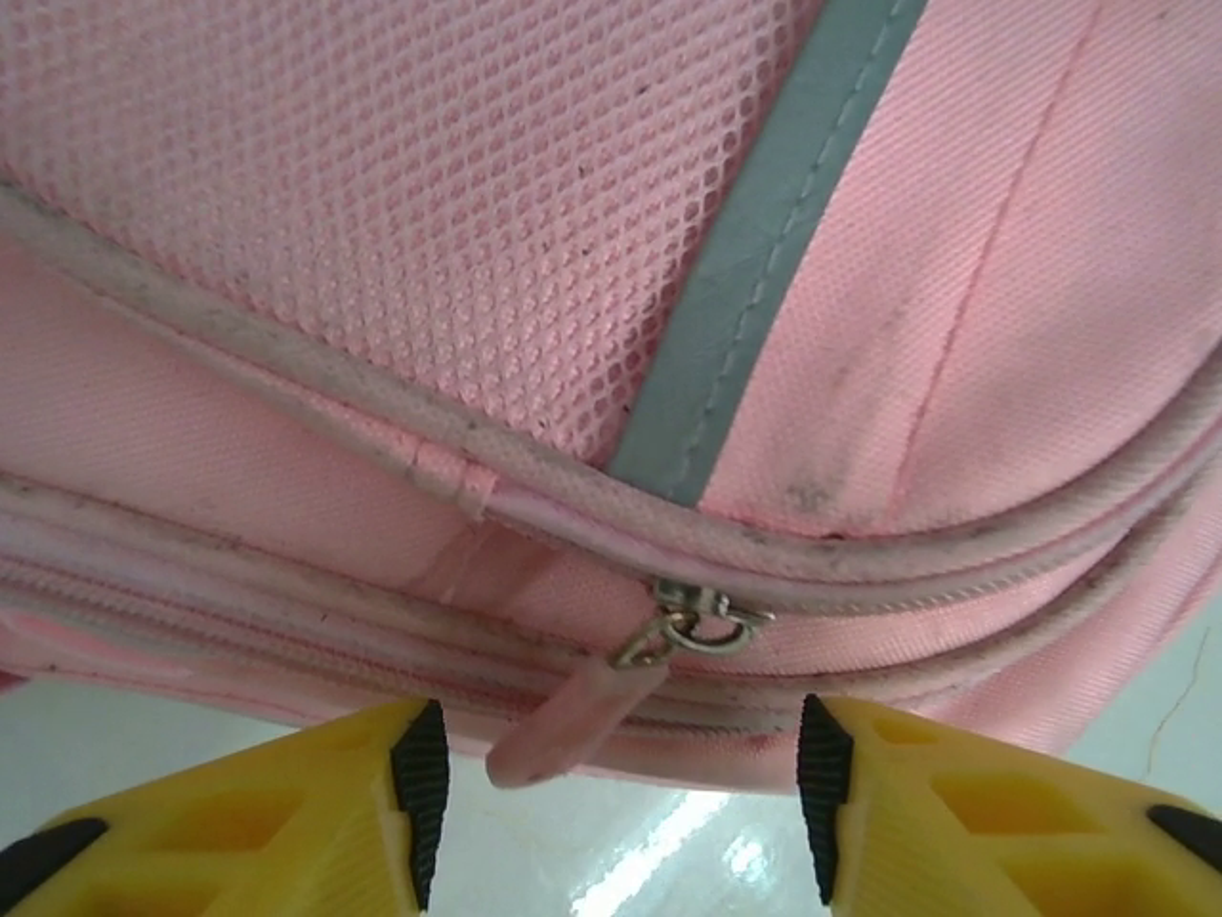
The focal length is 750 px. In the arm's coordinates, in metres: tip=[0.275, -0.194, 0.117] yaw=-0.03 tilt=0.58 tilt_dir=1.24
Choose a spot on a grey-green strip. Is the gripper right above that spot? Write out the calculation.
Grey-green strip: pixel (778, 199)
Where the gripper would land: (620, 731)
Error right in the image ≈ 0.012 m
Error up in the image ≈ 0.059 m
Image right, in the arm's axes = (cos(yaw), sin(yaw)) = (cos(-0.03), sin(-0.03)) = (1.000, -0.030)
Image up, in the arm's axes = (-sin(yaw), cos(yaw)) = (0.030, 1.000)
Move = error right × image right + error up × image up = 0.012 × (1.000, -0.030) + 0.059 × (0.030, 1.000) = (0.014, 0.059) m
Target = tip + move = (0.275, -0.194) + (0.014, 0.059) = (0.289, -0.135) m
Distance to move = √(0.014² + 0.059²) = 0.061 m
Lined up (within 0.02 m)? 0.061 ≥ 0.02, so no
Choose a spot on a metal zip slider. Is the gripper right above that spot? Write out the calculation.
Metal zip slider: pixel (621, 677)
Where the gripper would land: (620, 731)
Error right in the image ≈ 0.000 m
Error up in the image ≈ 0.007 m
Image right, in the arm's axes = (cos(yaw), sin(yaw)) = (cos(-0.03), sin(-0.03)) = (1.000, -0.030)
Image up, in the arm's axes = (-sin(yaw), cos(yaw)) = (0.030, 1.000)
Move = error right × image right + error up × image up = 0.000 × (1.000, -0.030) + 0.007 × (0.030, 1.000) = (0.000, 0.007) m
Target = tip + move = (0.275, -0.194) + (0.000, 0.007) = (0.275, -0.187) m
Distance to move = √(0.000² + 0.007²) = 0.007 m
Lined up (within 0.02 m)? 0.007 < 0.02, so yes
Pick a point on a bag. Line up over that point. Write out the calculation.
Bag: pixel (663, 367)
Where the gripper would land: (620, 731)
Error right in the image ≈ 0.002 m
Error up in the image ≈ 0.042 m
Image right, in the arm's axes = (cos(yaw), sin(yaw)) = (cos(-0.03), sin(-0.03)) = (1.000, -0.030)
Image up, in the arm's axes = (-sin(yaw), cos(yaw)) = (0.030, 1.000)
Move = error right × image right + error up × image up = 0.002 × (1.000, -0.030) + 0.042 × (0.030, 1.000) = (0.003, 0.042) m
Target = tip + move = (0.275, -0.194) + (0.003, 0.042) = (0.278, -0.152) m
Distance to move = √(0.003² + 0.042²) = 0.042 m
Lined up to begin with (within 0.02 m)? 0.042 ≥ 0.02, so no
